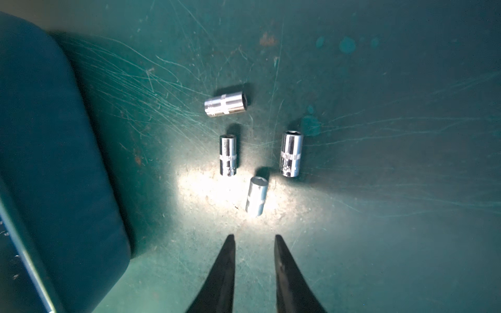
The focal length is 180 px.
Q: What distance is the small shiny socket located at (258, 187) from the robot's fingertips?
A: Around 36 mm
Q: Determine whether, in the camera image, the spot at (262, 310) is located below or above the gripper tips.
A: Below
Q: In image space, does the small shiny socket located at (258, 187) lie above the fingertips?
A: Yes
